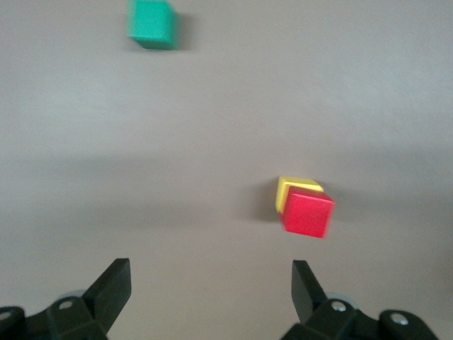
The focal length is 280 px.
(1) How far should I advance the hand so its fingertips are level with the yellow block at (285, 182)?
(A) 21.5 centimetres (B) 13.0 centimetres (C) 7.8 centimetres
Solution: (A)
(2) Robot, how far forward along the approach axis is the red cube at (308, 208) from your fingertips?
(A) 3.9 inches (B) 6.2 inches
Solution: (B)
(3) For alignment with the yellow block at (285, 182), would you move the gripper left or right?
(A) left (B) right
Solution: (B)
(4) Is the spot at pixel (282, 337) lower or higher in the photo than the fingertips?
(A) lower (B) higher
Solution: (A)
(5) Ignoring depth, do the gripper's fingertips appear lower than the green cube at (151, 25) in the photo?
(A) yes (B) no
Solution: (A)
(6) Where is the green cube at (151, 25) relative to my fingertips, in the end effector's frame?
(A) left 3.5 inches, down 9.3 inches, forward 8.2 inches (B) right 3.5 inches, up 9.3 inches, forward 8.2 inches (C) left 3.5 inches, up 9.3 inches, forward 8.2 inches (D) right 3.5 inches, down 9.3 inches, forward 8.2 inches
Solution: (C)
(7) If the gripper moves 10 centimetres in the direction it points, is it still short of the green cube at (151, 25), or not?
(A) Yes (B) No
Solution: (A)
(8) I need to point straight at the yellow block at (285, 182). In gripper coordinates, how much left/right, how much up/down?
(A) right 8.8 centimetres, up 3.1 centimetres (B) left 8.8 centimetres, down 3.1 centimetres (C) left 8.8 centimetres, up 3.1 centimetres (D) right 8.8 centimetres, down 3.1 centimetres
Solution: (A)
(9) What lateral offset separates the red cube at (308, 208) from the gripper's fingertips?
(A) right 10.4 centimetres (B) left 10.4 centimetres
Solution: (A)
